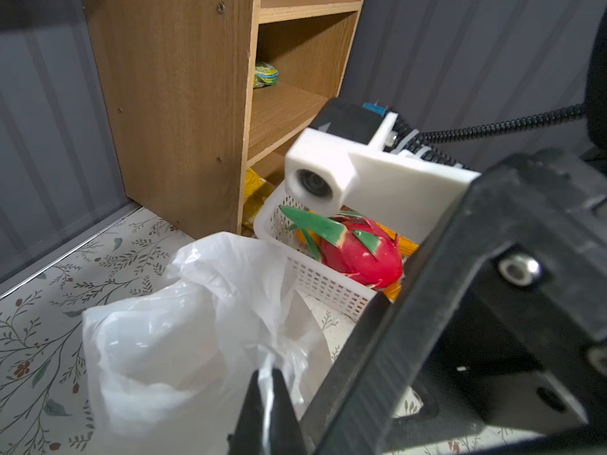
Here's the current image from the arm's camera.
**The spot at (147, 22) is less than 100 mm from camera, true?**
no

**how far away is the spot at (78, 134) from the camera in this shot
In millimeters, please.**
386

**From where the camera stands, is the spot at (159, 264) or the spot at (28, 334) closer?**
spot at (28, 334)

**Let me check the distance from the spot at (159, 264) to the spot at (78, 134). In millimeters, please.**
219

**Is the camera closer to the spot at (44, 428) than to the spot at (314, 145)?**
no

